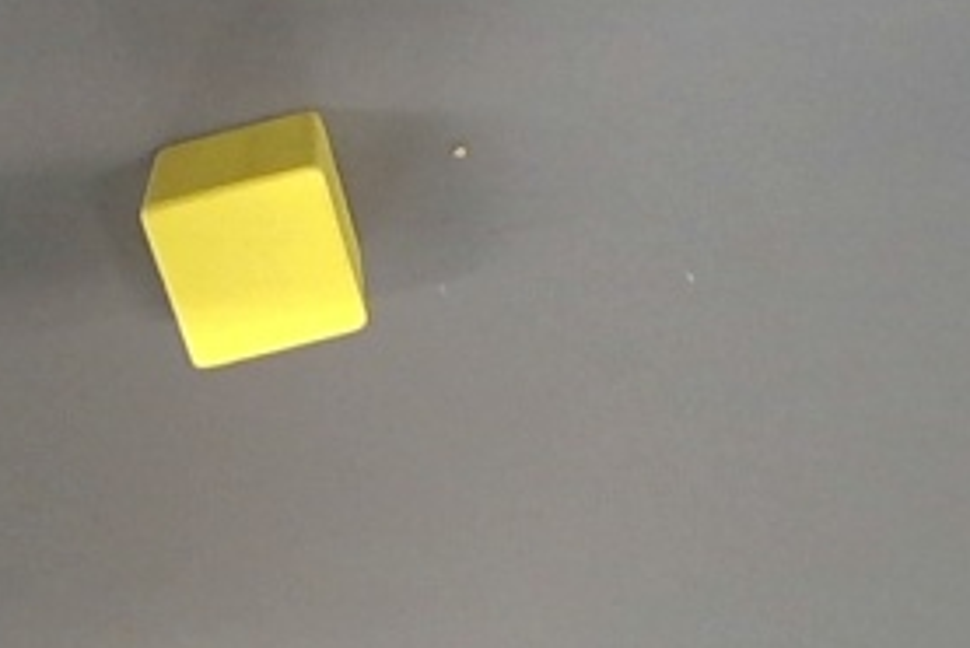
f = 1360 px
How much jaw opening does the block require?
2.1 inches
